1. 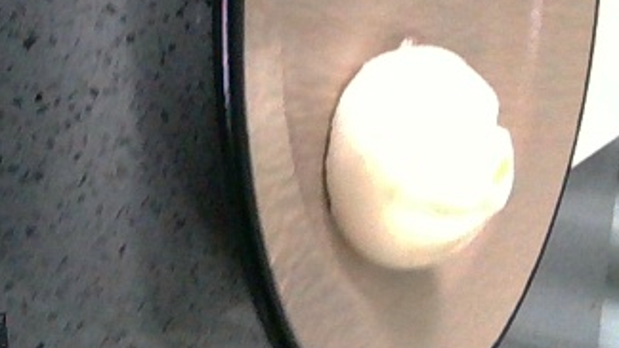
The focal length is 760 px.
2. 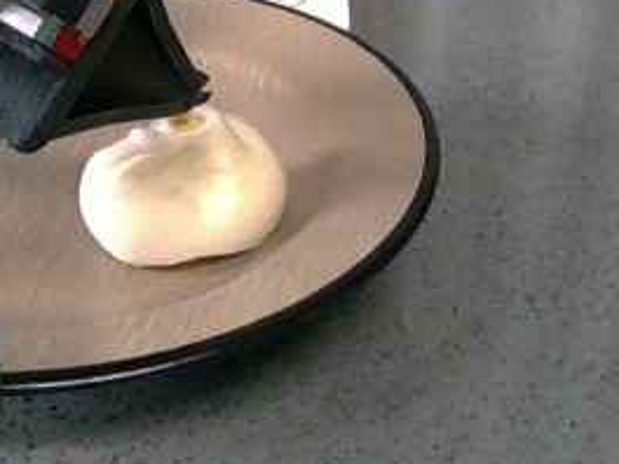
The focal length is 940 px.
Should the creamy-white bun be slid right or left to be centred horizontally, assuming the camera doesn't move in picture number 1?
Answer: Left.
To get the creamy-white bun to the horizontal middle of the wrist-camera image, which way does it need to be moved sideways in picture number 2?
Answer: Right.
